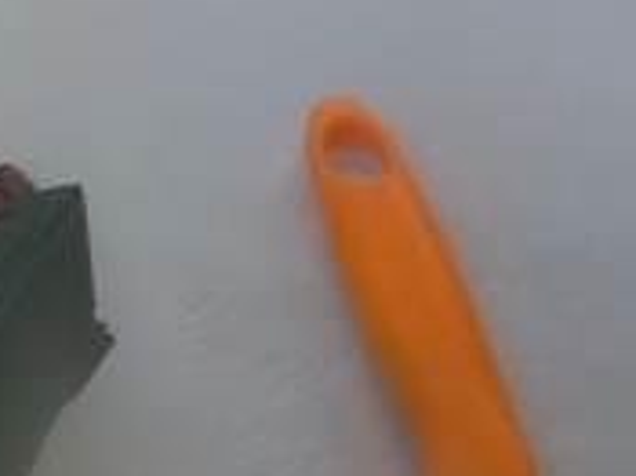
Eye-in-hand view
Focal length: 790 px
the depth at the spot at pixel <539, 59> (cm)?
Looks like 23.5 centimetres.
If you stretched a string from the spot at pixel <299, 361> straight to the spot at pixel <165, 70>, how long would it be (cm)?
They're about 11.0 centimetres apart.
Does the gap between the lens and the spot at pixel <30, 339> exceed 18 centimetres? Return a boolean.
False
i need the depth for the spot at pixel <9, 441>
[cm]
I'd say 7.6 centimetres.
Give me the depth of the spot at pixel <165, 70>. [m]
Its depth is about 0.236 metres.
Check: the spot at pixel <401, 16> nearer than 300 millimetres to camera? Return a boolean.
True
